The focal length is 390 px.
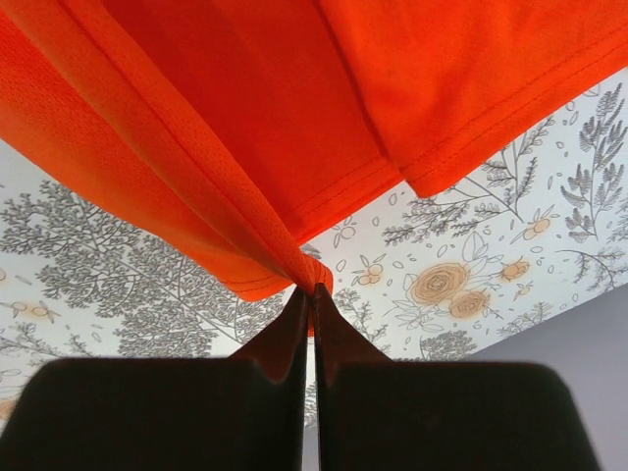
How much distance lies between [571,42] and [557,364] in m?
0.274

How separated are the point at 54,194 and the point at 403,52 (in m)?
0.152

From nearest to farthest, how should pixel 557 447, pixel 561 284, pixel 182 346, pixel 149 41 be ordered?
pixel 557 447 < pixel 149 41 < pixel 182 346 < pixel 561 284

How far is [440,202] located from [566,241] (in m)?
0.111

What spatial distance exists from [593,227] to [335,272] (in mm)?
172

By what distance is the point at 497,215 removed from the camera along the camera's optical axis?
221mm

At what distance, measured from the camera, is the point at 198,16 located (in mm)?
128

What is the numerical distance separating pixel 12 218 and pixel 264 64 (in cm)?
12.4

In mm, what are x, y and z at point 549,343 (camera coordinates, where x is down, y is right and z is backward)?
(93, 209, -340)

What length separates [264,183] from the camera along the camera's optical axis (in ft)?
0.557

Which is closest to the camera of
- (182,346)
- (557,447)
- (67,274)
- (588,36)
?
(557,447)

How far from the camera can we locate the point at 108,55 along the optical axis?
0.371 ft

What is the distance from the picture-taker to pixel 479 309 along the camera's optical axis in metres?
0.282

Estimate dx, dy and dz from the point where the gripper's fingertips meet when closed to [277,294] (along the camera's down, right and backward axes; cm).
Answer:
(1.3, -2.0, -7.7)

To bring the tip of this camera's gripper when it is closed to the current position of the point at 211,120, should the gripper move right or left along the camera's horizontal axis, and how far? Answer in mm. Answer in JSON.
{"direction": "left", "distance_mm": 39}

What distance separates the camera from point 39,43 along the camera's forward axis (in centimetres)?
11.1

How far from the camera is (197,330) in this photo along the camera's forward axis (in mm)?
231

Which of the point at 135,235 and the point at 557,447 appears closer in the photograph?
the point at 557,447

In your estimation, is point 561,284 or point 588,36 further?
point 561,284

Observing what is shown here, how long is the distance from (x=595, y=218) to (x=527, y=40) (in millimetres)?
143

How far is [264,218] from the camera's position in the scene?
0.396 ft

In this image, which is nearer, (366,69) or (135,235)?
(366,69)

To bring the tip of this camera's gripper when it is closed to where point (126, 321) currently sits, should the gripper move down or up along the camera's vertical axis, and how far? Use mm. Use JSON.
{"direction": "down", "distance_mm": 27}

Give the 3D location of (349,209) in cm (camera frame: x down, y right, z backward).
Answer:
(-1.5, 1.7, -18.9)

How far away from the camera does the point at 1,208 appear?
157 millimetres

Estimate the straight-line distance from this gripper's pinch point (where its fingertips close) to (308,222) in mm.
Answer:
45

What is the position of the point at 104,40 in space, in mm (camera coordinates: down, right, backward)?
(-59, -62, -112)
